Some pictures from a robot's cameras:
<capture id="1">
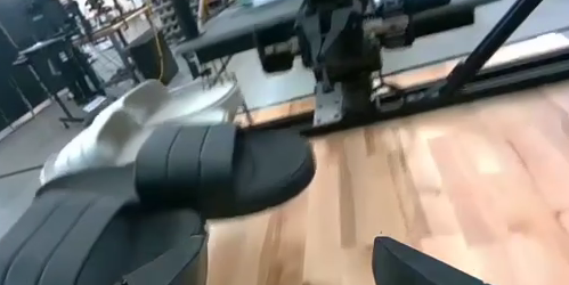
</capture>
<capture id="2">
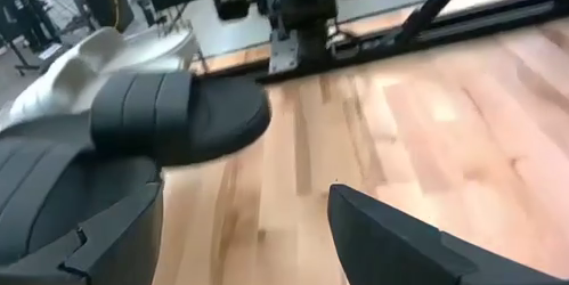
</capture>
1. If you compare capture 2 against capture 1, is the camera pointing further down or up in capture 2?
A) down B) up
A
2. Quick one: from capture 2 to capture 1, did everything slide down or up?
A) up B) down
B
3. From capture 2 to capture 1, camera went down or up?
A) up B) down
A
